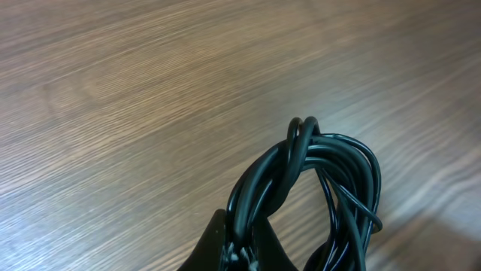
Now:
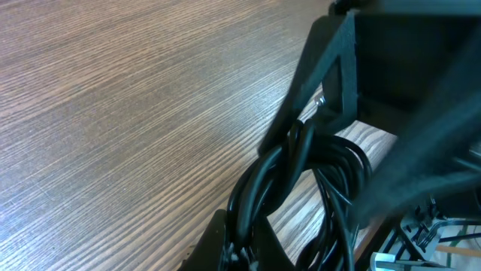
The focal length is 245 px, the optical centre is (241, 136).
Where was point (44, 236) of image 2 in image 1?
[129, 247]
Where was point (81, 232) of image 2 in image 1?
[157, 249]
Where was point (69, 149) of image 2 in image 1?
[155, 172]
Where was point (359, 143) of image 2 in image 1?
[441, 192]
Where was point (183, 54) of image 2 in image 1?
[256, 91]
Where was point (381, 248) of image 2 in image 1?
out of view
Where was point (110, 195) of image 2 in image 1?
[183, 217]
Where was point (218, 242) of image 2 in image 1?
on the gripper
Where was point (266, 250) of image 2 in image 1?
on the gripper
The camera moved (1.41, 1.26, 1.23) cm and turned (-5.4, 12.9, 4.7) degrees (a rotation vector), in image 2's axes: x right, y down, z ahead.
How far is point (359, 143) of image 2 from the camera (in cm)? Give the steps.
Same point in image 1: (441, 192)
Lens distortion: small
Without the rotation = (441, 192) rotated by (5.4, -12.9, -4.7) degrees = (363, 150)
Disparity in y = 150 − 143 = 7 px, too small to triangulate
Depth by eye ≈ 36.7 cm
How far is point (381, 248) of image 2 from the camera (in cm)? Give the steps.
Same point in image 1: out of view, so can't triangulate
Depth by eye ≈ 31.7 cm
